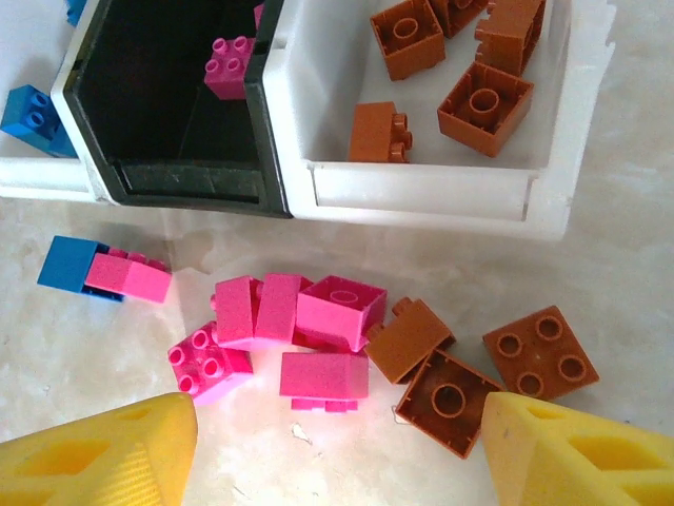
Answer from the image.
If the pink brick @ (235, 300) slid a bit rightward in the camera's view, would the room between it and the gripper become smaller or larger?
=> smaller
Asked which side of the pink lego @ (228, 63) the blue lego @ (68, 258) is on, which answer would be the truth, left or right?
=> left
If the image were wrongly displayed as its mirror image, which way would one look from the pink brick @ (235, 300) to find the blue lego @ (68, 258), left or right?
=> right
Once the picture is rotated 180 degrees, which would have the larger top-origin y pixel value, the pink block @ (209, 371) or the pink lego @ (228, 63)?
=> the pink lego
